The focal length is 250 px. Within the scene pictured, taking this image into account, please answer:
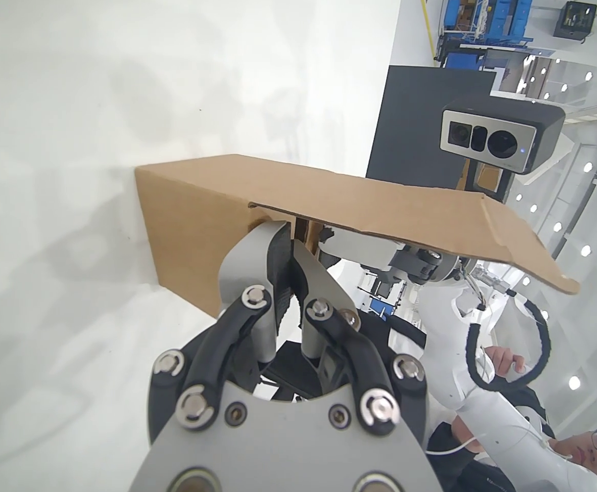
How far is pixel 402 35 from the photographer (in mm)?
2772

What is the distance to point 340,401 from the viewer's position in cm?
6.3

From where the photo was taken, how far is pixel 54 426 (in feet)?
0.399

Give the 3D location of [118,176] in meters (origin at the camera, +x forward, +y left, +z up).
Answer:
(0.120, 0.094, 0.036)

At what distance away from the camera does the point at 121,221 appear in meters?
0.128

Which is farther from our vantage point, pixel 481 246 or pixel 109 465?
pixel 109 465

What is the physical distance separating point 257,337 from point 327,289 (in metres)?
0.033

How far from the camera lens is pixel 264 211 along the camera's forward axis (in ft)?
0.359

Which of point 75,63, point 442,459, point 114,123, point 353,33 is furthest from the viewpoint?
point 442,459

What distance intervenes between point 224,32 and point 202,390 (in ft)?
0.639

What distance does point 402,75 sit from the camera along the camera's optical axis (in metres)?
0.897

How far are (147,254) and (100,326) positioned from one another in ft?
0.162

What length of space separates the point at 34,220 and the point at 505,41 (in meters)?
8.117

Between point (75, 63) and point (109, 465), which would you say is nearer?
point (75, 63)

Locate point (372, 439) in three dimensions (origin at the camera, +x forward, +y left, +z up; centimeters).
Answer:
(5.6, -1.7, -4.5)

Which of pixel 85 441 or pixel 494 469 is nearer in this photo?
pixel 85 441

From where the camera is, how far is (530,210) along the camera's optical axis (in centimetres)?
602.7

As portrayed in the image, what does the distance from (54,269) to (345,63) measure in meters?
0.355

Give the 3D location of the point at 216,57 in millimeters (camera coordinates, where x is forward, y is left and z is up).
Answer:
(148, 52, 121)

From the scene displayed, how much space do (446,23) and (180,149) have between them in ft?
25.066

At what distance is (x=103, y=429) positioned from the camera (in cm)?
15.3

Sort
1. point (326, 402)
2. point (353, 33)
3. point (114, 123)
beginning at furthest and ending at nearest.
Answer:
1. point (353, 33)
2. point (114, 123)
3. point (326, 402)

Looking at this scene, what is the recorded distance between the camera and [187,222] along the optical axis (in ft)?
0.401
